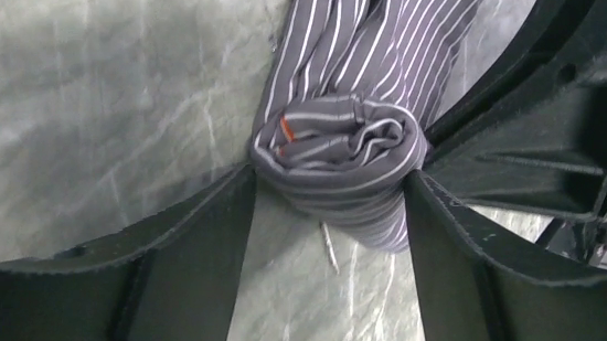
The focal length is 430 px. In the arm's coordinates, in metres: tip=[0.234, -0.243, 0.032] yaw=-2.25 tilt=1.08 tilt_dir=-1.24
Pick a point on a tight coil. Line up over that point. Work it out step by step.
Tight coil: at (338, 147)
Going straight down, the gripper lands at: (327, 176)
Error right in the image ≈ 0.003 m
Error up in the image ≈ 0.010 m
Image right, in the arm's axes = (cos(yaw), sin(yaw)) = (cos(-2.25), sin(-2.25)) = (-0.628, -0.778)
Image up, in the arm's axes = (-sin(yaw), cos(yaw)) = (0.778, -0.628)
Move = error right × image right + error up × image up = 0.003 × (-0.628, -0.778) + 0.010 × (0.778, -0.628) = (0.006, -0.009) m
Goal = tip + move = (0.234, -0.243) + (0.006, -0.009) = (0.240, -0.252) m
Length of the move = √(0.006² + (-0.009)²) = 0.011 m
Lined up to begin with (within 0.02 m)? 0.011 < 0.02, so yes
